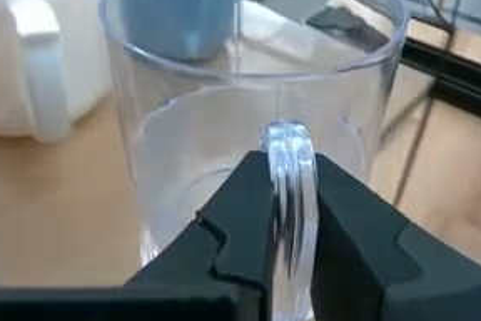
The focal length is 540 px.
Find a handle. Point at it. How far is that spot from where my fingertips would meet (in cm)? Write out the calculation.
Where the fingertips would meet: at (285, 176), depth ≈ 11.0 cm
Handle: at (32, 10), depth ≈ 19.7 cm
Ahead = object depth - fingertip depth = 19.7 - 11.0 = 8.7 cm
Right of the fingertips ≈ -8.4 cm
Down from the fingertips ≈ -4.5 cm
Total distance = √(ahead² + right² + down²) = √(8.7² + (-8.4)² + (-4.5)²) = 12.9 cm
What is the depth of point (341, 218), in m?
0.075
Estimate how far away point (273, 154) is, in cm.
9.9
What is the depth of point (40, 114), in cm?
19.9
